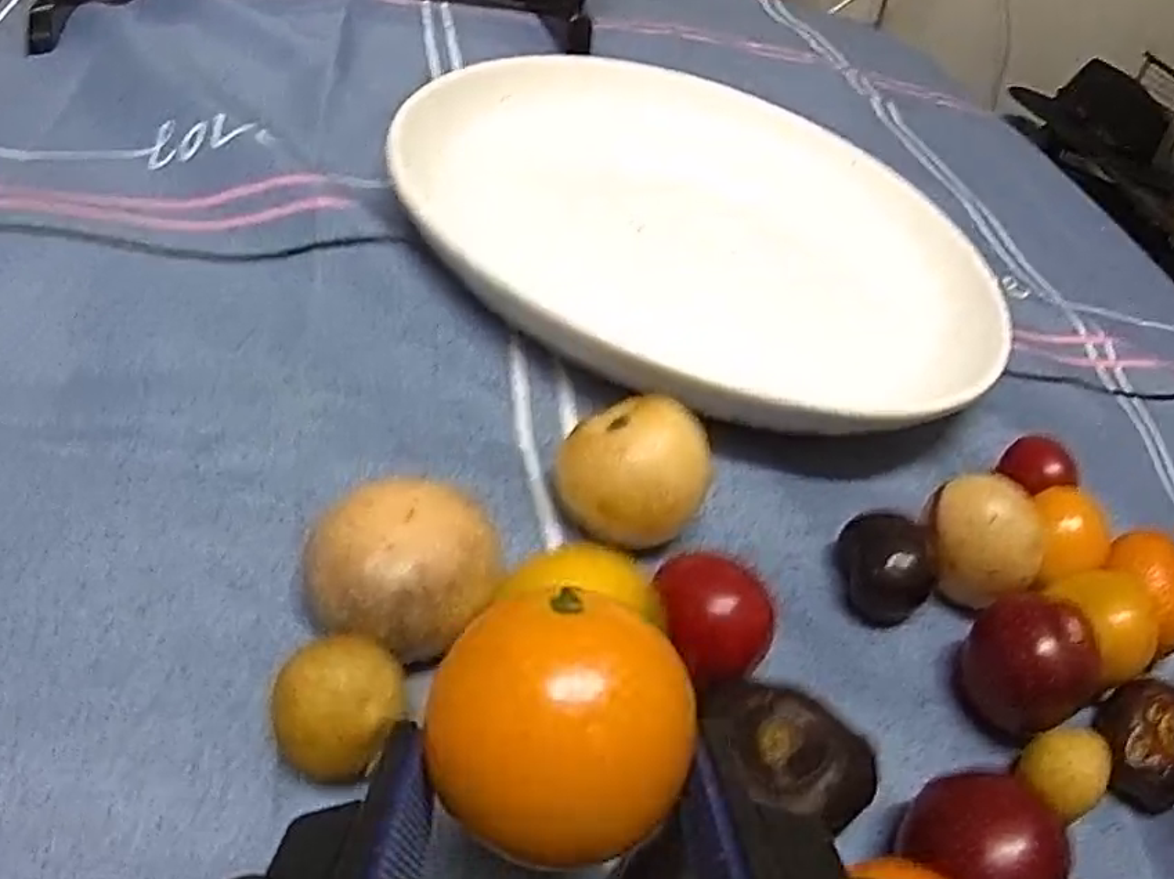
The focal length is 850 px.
Suppose a depth-based mist overlay is applied to the picture. Which of the small dark fruit located at (1156, 731) or the large orange located at (556, 719) would be hidden more by the mist?

the small dark fruit

Suppose the small dark fruit located at (1156, 731) gets towed away from the large orange located at (556, 719). Which side of the small dark fruit located at (1156, 731) is at the back, left or right?

left

Suppose both were swapped for identical balls at the same spots. Which ball would appear tinier, the large orange located at (556, 719) or the small dark fruit located at (1156, 731)?

the small dark fruit

Which direction, right or left in the image, do you nudge the small dark fruit located at (1156, 731) to move it farther from the large orange located at (556, 719)?

right

